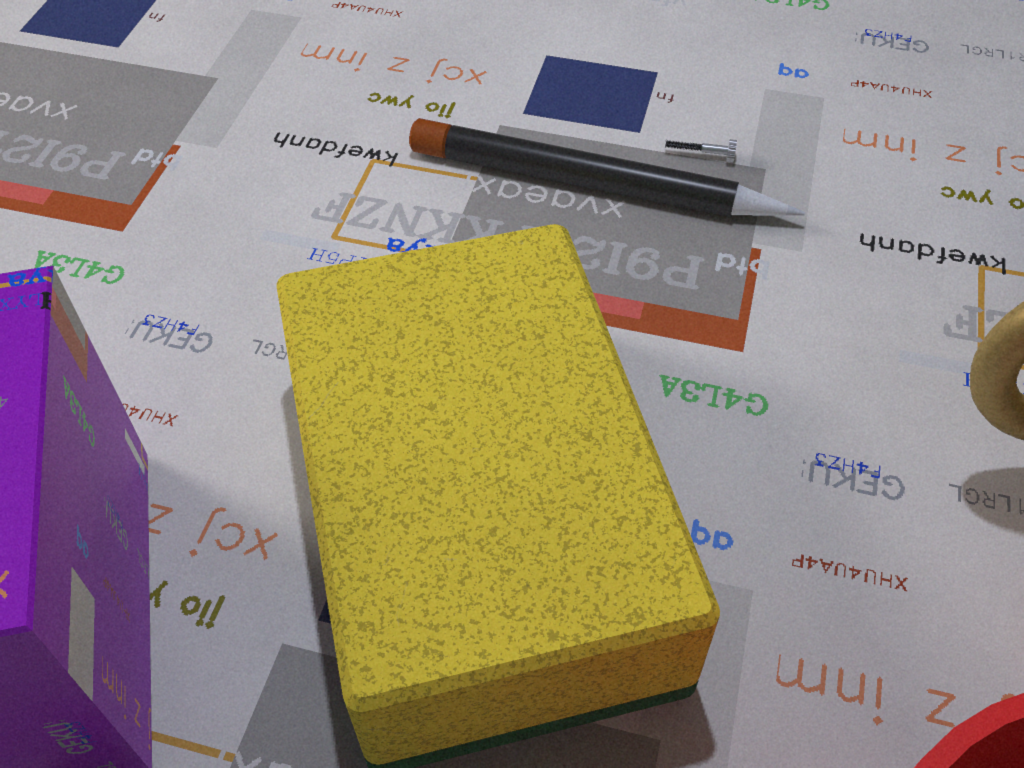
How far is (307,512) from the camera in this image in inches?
10.61

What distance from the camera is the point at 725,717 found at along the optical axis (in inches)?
9.33

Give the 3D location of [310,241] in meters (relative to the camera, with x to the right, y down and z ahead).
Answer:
(-0.061, -0.043, 0.327)

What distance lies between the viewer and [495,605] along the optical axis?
210 millimetres

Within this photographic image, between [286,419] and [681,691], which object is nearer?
[681,691]

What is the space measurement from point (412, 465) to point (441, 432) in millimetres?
10

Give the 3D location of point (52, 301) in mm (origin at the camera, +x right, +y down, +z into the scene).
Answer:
(-93, -17, 218)

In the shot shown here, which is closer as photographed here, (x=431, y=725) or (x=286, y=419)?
(x=431, y=725)

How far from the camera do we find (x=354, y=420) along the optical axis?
0.238 metres

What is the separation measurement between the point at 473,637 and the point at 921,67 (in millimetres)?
275

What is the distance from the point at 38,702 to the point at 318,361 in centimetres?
9.2

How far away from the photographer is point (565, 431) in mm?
235

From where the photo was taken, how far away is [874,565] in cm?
25.9

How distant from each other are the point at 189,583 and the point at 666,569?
0.116m

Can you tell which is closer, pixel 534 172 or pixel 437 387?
pixel 437 387

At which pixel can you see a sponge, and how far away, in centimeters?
[486, 500], 22.5 centimeters

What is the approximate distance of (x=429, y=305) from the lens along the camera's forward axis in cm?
25.8

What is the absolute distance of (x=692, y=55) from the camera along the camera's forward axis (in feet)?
1.249
